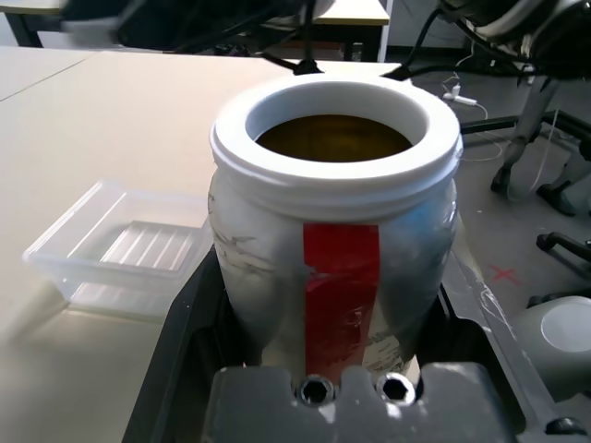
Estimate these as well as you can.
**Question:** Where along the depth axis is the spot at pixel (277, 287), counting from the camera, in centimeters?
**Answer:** The camera is 7.7cm from the spot at pixel (277, 287).

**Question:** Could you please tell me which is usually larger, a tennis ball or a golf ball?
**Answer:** A tennis ball

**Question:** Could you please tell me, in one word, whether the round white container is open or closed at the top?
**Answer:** Open

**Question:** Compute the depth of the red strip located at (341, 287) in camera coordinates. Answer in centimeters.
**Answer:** I'd say 7.2cm.

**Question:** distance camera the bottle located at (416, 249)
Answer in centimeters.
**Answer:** The bottle located at (416, 249) sits about 7.4cm away.

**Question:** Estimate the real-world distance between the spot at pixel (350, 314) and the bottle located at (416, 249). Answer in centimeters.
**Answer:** Roughly 1.9cm.

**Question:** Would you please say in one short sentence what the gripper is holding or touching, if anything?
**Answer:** The gripper is holding a white container with a red strip on its side.

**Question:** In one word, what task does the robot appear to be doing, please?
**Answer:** Grasping

